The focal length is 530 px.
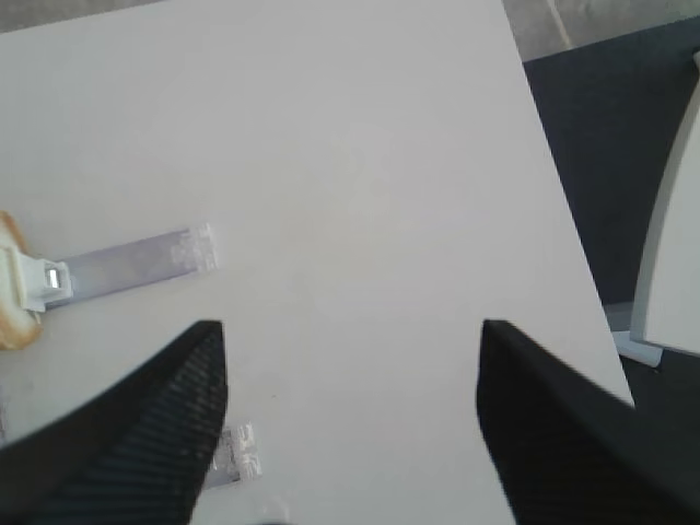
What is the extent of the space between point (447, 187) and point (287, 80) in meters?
0.153

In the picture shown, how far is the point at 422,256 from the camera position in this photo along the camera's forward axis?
16.03 inches

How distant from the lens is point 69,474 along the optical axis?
62 mm

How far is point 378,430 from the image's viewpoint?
0.385m

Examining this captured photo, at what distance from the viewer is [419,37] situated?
0.437m

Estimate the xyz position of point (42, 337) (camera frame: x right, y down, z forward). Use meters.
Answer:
(-0.222, 0.065, 0.384)

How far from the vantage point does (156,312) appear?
39.0cm

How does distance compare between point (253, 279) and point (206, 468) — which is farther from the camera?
point (253, 279)

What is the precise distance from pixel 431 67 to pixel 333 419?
0.284 metres

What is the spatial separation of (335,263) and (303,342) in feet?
0.209

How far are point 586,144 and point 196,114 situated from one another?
0.670 m

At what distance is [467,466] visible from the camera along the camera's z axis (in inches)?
15.13

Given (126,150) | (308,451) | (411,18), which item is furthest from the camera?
(411,18)

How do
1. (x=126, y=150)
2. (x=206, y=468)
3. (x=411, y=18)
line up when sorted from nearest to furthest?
(x=206, y=468) → (x=126, y=150) → (x=411, y=18)

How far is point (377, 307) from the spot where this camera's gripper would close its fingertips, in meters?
0.278

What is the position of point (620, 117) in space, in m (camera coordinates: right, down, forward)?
(0.435, -0.208, 0.874)

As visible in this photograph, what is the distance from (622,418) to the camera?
7.9 cm

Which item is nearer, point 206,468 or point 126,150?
point 206,468

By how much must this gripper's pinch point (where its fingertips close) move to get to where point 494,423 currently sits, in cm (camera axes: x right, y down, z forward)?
(3.0, 1.2, -1.2)

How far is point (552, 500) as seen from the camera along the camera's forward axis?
0.084m

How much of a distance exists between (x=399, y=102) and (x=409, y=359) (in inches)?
7.92

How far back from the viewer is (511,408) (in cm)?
10.1

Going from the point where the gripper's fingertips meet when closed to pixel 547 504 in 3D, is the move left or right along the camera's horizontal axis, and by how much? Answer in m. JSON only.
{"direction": "right", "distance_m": 0.031}

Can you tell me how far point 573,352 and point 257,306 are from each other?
0.238 meters

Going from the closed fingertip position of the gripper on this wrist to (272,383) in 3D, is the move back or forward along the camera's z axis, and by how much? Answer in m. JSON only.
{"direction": "forward", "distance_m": 0.264}

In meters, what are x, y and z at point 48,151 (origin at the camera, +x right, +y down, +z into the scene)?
(-0.229, -0.071, 0.406)

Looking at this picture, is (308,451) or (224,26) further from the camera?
(224,26)
